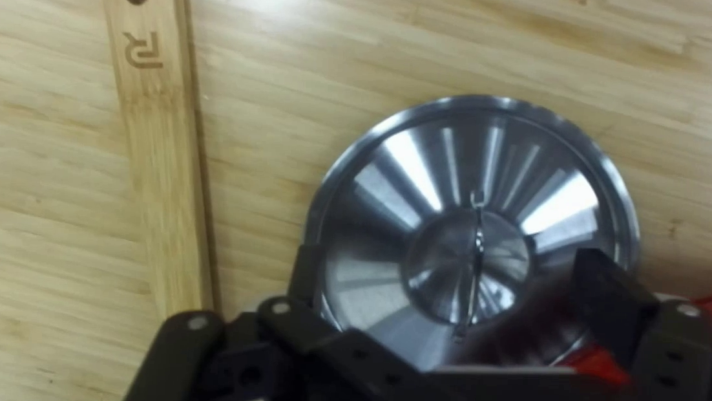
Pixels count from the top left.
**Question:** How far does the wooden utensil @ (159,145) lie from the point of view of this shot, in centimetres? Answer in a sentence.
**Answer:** The wooden utensil @ (159,145) has a depth from the camera of 16.0 cm.

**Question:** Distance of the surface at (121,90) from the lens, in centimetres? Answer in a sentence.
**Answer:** Along the camera's viewing axis, the surface at (121,90) is 15.7 cm out.

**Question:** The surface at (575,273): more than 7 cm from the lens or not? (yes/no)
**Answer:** yes

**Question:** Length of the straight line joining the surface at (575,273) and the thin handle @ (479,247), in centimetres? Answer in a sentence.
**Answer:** The actual distance between the surface at (575,273) and the thin handle @ (479,247) is close to 3.2 cm.

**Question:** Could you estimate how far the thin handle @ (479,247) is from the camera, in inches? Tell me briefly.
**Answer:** The thin handle @ (479,247) is at a depth of 6.4 in.

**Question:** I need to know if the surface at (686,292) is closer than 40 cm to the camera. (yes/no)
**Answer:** yes

